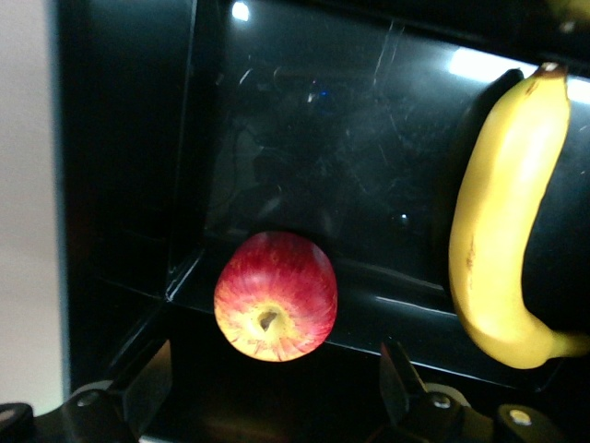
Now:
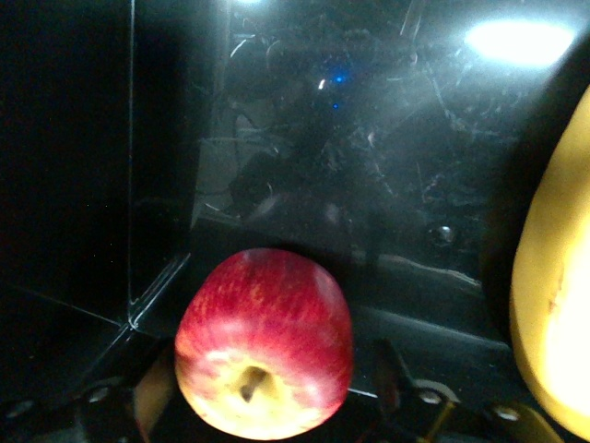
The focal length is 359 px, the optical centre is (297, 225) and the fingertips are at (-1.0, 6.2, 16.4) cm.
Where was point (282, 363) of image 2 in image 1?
[289, 301]
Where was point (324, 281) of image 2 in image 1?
[319, 253]
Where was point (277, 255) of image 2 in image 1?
[286, 234]
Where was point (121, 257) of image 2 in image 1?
[165, 244]
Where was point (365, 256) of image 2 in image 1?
[347, 237]
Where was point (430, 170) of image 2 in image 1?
[391, 175]
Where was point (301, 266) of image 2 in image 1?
[303, 242]
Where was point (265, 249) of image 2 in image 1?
[276, 231]
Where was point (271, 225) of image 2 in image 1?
[279, 216]
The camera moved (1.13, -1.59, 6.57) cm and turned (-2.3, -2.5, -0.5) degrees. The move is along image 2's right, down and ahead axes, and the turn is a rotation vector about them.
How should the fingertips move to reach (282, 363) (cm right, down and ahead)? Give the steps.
In image 1: (289, 301)
Lens distortion: small
Without the rotation = (289, 301) rotated by (2.3, 2.5, 0.5) degrees = (304, 286)
Disparity in y = 286 − 363 = -77 px
Pixels from centre = 286 − 225 = 61 px
Depth = (focal length × move down − pixels from centre × move ahead) ÷ disparity = (359 × (-1.59) − 61 × 6.57) ÷ (-77) = (-570.81 − 400.77) ÷ (-77) = -971.58 ÷ (-77) = 12.6 cm
Right of the camera = (x − centre x) × depth ÷ focal length = (282 − 297) × 12.6 ÷ 359 = -0.5 cm
Down from the camera = (y − centre y) × depth ÷ focal length = (363 − 225) × 12.6 ÷ 359 = 4.8 cm
Offset = (right, down, depth) − fingertips = (-0.5, 4.8, 12.6) − (-1.0, 6.2, 16.4) = (0.5, -1.4, -3.8) cm
Would closing now pinch that exact spot? maybe
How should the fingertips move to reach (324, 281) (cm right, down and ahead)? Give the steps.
In image 1: (319, 253)
Lens distortion: small
Without the rotation = (319, 253) rotated by (2.3, 2.5, 0.5) degrees = (335, 239)
Disparity in y = 239 − 281 = -42 px
Pixels from centre = 239 − 225 = 14 px
Depth = (focal length × move down − pixels from centre × move ahead) ÷ disparity = (359 × (-1.59) − 14 × 6.57) ÷ (-42) = (-570.81 − 91.98) ÷ (-42) = -662.79 ÷ (-42) = 15.8 cm
Right of the camera = (x − centre x) × depth ÷ focal length = (324 − 297) × 15.8 ÷ 359 = 1.2 cm
Down from the camera = (y − centre y) × depth ÷ focal length = (281 − 225) × 15.8 ÷ 359 = 2.5 cm
Offset = (right, down, depth) − fingertips = (1.2, 2.5, 15.8) − (-1.0, 6.2, 16.4) = (2.2, -3.7, -0.6) cm
Would closing now pinch that exact spot? no
